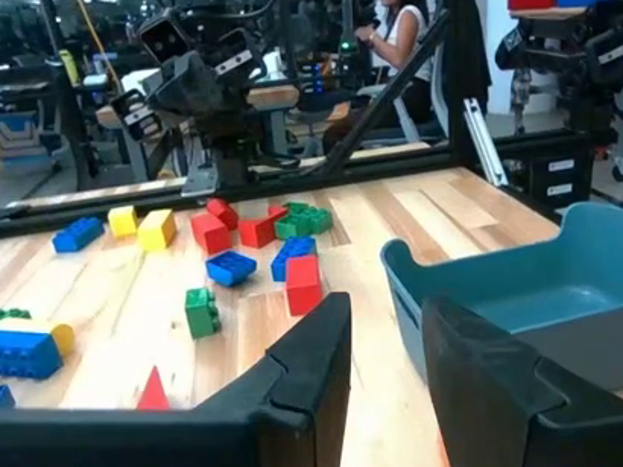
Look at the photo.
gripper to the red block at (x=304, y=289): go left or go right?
left

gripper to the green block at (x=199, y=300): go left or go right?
left

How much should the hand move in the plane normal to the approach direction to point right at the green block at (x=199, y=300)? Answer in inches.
left: 4.8 inches, then down: 4.8 inches

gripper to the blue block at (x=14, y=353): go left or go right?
left

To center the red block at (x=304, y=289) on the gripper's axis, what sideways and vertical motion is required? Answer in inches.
left: 1.7 inches, then down: 4.8 inches

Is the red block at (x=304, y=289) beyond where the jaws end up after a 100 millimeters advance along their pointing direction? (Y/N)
Y

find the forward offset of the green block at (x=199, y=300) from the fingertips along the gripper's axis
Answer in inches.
9.3 inches

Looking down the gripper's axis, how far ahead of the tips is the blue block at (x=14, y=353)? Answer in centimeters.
19.8 centimeters

